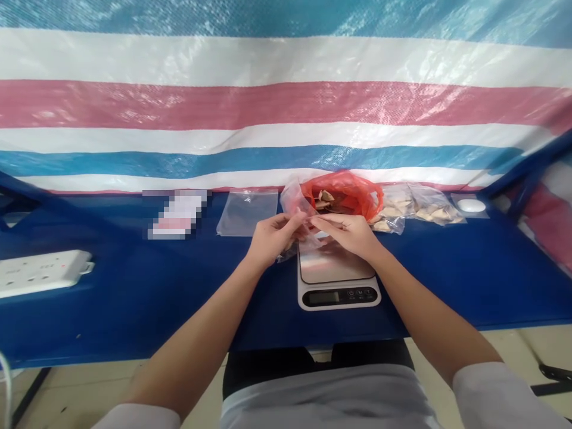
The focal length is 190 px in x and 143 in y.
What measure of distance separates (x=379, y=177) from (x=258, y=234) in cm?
35.1

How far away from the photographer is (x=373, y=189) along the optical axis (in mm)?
379

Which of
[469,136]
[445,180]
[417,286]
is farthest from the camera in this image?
[445,180]

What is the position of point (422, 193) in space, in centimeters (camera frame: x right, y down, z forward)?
(32.8, -6.7, 40.3)

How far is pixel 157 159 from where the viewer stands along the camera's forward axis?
424 millimetres

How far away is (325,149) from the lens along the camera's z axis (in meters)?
0.39

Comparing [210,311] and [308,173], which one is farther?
[308,173]

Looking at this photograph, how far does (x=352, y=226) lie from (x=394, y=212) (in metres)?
0.19

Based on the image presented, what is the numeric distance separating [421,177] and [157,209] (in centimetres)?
66.6

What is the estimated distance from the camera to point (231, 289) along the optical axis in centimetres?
27.0

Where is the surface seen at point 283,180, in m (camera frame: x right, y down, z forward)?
(-0.003, -0.111, 0.472)

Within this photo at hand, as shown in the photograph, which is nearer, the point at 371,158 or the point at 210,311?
the point at 210,311

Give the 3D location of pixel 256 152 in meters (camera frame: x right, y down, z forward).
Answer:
(-0.056, -0.170, 0.406)

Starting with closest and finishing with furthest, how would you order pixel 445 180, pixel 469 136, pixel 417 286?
pixel 417 286 < pixel 469 136 < pixel 445 180

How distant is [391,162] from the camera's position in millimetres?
397

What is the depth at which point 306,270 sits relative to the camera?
315 millimetres

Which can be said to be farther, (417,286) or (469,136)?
(469,136)

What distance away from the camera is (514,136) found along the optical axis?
31.4 cm

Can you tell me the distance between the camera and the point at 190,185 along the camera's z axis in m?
0.51

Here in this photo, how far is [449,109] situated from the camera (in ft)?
0.88

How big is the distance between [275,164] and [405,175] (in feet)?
1.10

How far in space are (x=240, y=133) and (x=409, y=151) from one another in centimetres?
34.2

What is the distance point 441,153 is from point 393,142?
0.477 ft
